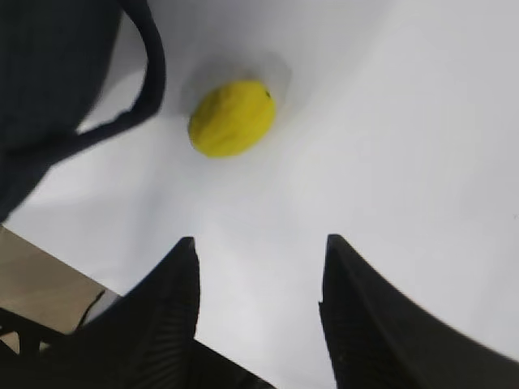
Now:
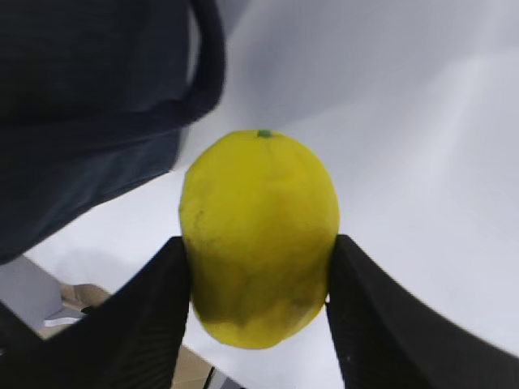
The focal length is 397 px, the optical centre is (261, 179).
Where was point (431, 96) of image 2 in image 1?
[311, 224]
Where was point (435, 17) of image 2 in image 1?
[318, 186]
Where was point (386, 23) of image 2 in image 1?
[294, 181]
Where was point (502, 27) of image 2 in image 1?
[346, 199]
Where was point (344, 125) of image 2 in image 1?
[264, 229]
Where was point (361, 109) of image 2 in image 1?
[275, 222]
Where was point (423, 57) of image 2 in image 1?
[310, 203]
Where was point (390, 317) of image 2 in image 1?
on the gripper
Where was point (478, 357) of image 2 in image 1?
on the gripper
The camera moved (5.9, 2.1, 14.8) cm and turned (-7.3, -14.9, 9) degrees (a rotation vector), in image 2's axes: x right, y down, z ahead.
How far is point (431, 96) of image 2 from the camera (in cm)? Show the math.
In image 1: (311, 224)
Lens distortion: small
Corrected for the turn = (311, 224) rotated by (7.3, 14.9, -9) degrees = (424, 157)
Disparity in y = 157 − 96 = 61 px
Pixels from centre = 157 − 179 = -22 px
Depth = (focal length × move down − pixels from centre × move ahead) ÷ disparity = (397 × 2.1 − (-22) × 14.8) ÷ 61 = (833.7 − (-325.6)) ÷ 61 = 1159.3 ÷ 61 = 19.0 cm
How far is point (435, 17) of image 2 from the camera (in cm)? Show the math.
In image 1: (318, 186)
Lens distortion: small
Corrected for the turn = (318, 186) rotated by (7.3, 14.9, -9) degrees = (427, 115)
Disparity in y = 115 − 17 = 98 px
Pixels from centre = 115 − 179 = -64 px
Depth = (focal length × move down − pixels from centre × move ahead) ÷ disparity = (397 × 2.1 − (-64) × 14.8) ÷ 98 = (833.7 − (-947.2)) ÷ 98 = 1780.9 ÷ 98 = 18.2 cm
